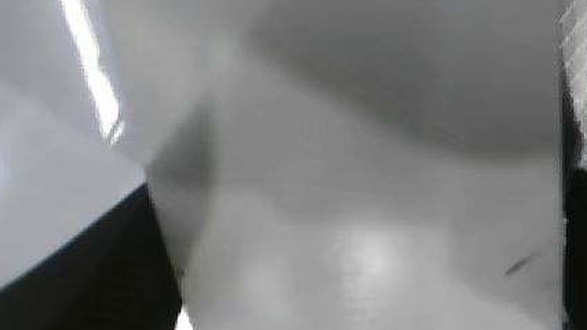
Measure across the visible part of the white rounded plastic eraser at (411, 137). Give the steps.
Real span ≈ 6.0 cm
Edges: (142, 139), (560, 136)
Apparent span = sqrt((560 - 142)^2 + (139 - 136)^2) = 418 px
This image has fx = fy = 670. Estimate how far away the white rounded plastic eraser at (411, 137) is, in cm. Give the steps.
Distance = focal length * real span / apparent span = 670 * 6.0 / 418 = 9.6 cm
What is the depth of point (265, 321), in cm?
11.1
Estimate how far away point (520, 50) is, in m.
0.09
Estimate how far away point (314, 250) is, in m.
0.10
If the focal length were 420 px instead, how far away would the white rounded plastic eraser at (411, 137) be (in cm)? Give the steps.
Distance = focal length * real span / apparent span = 420 * 6.0 / 418 = 6.0 cm
